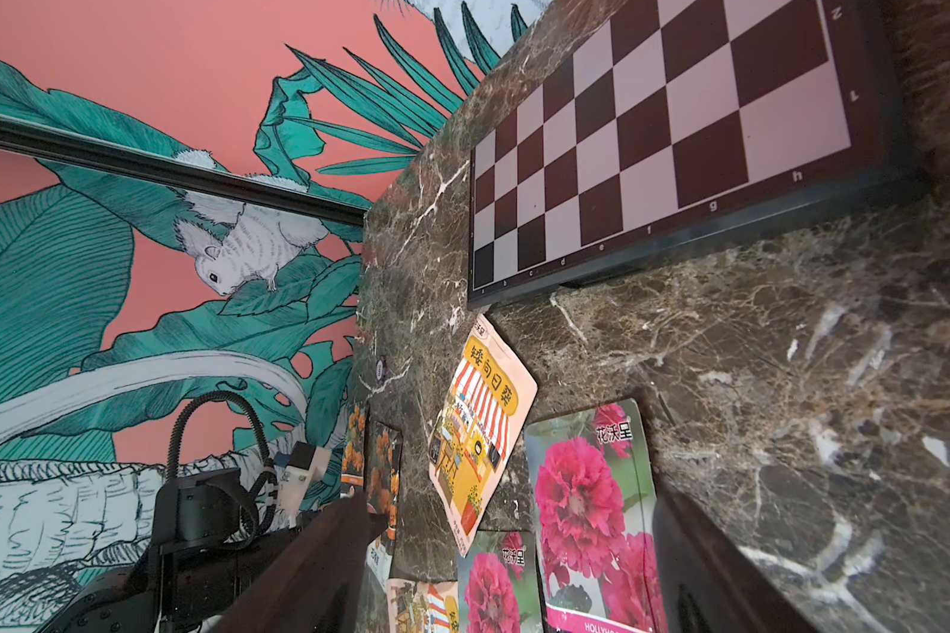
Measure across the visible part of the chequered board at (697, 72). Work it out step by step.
Physical size ≈ 26.0 cm
Edges: (477, 146), (855, 20)
Size in the image = √((855 − 477)² + (146 − 20)²) = 398 px
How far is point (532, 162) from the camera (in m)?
0.29
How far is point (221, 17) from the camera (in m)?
0.41
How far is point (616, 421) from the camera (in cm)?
23.5
